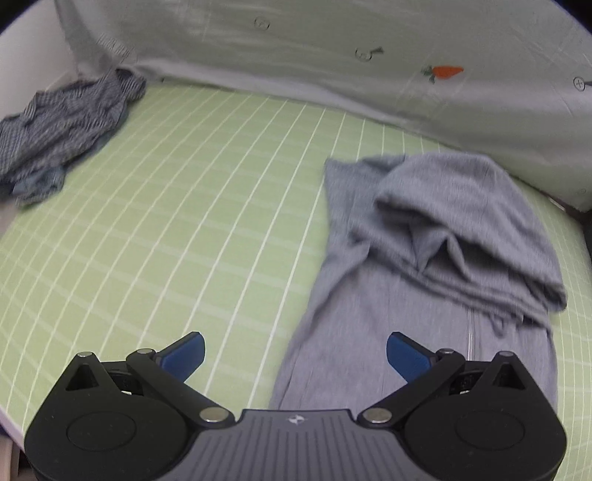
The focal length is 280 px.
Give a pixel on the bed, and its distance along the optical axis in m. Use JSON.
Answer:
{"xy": [192, 207], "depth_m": 0.301}

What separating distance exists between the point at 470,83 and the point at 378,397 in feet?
1.61

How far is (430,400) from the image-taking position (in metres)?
0.07

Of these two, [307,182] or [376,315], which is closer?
[376,315]

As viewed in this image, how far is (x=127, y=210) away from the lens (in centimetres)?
29.2

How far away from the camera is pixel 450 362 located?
80mm

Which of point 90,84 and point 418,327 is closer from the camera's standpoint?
point 418,327

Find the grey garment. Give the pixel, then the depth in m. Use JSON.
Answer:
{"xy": [426, 259], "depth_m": 0.258}

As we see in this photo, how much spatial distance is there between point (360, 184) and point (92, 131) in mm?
469

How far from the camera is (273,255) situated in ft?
0.90

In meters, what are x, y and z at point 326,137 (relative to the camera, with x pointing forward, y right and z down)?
(0.400, 0.052, -0.198)

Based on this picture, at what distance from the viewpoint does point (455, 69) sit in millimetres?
308

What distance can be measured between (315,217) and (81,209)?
0.32 meters

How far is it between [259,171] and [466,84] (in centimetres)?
38.7

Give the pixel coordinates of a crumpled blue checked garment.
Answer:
(63,133)

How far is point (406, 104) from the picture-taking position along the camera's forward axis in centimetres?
40.7

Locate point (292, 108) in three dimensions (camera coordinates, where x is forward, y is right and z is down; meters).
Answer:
(0.446, -0.002, -0.282)

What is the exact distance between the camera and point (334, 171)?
339mm

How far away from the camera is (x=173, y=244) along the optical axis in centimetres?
27.2

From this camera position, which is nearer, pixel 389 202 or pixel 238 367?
pixel 238 367
